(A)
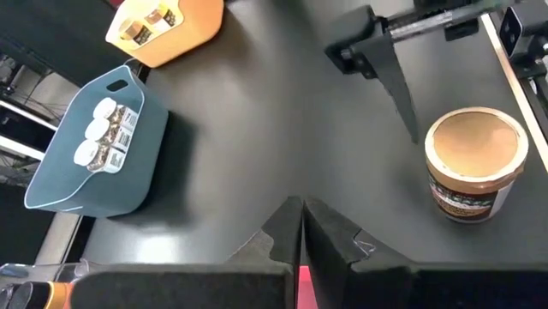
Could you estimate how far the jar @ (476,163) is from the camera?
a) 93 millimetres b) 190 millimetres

b

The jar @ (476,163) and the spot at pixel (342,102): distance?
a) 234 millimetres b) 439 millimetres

a

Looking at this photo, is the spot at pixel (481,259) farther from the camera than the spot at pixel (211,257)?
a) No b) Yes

a

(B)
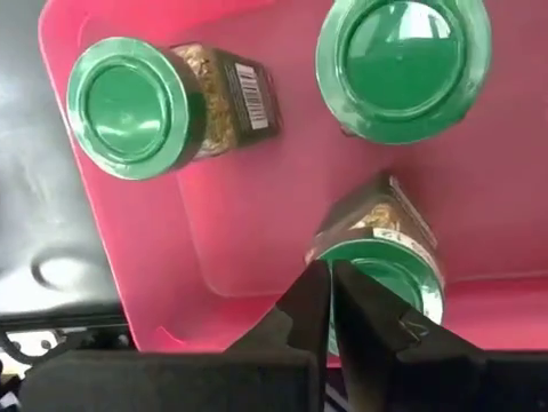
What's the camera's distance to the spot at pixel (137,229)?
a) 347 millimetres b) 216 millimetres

b

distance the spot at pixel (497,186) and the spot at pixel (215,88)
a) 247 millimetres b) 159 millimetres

b

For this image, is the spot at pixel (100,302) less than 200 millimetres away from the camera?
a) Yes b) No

b

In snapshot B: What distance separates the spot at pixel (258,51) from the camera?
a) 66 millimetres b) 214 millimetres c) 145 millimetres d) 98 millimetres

b

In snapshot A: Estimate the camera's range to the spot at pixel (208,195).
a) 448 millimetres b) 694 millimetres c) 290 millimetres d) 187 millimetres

a

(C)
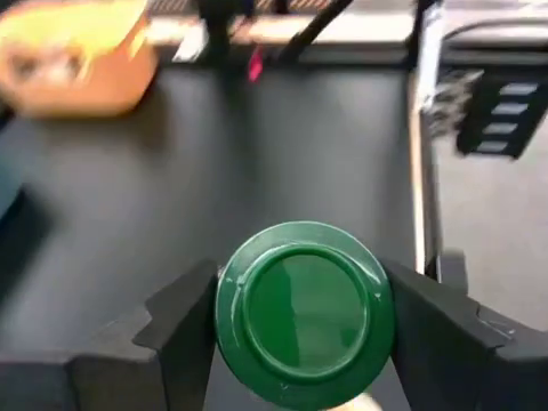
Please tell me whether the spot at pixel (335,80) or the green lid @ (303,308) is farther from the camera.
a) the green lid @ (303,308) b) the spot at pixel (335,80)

b

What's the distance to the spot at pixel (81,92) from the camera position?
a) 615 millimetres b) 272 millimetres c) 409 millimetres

a

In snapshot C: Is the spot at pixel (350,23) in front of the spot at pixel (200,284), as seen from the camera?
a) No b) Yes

a

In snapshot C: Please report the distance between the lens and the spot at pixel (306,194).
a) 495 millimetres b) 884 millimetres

a

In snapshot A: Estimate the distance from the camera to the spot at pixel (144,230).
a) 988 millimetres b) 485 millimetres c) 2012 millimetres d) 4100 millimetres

b

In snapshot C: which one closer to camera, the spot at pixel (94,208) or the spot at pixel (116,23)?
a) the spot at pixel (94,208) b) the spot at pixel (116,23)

a

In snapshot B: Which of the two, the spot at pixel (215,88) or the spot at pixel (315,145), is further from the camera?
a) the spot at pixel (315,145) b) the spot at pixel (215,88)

a

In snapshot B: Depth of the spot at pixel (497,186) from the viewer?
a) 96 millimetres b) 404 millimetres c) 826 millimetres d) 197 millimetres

d

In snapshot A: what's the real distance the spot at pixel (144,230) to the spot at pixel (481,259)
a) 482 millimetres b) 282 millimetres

a

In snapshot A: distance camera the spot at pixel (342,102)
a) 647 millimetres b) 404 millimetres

b

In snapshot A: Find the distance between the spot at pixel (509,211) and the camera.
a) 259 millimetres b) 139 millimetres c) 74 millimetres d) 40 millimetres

a

